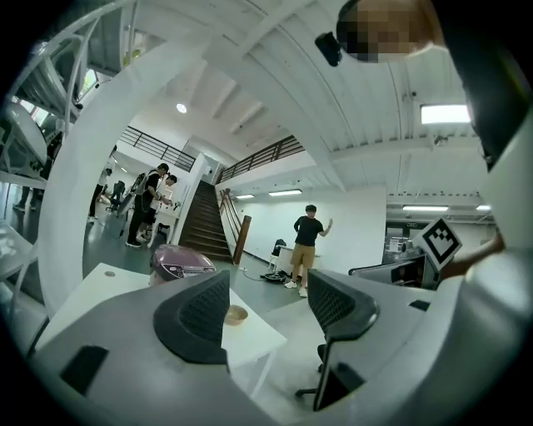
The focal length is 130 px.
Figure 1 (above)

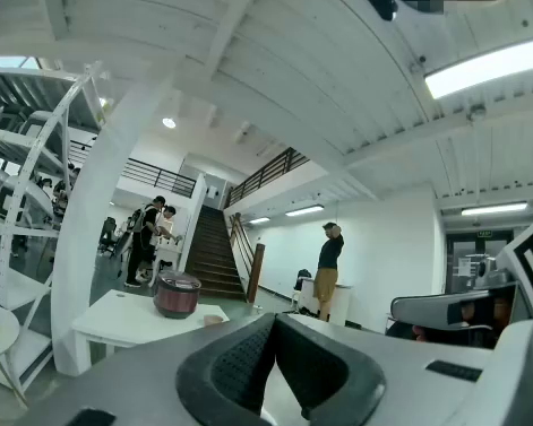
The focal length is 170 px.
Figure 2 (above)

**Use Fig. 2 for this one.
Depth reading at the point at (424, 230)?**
around 2.04 m

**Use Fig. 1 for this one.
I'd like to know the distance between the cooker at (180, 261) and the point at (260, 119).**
around 6.89 m

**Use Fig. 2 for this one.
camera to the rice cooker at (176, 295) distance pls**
around 0.74 m

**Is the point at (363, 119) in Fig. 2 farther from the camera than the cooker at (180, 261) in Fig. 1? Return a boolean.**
true

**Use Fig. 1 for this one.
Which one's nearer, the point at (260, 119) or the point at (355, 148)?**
the point at (355, 148)

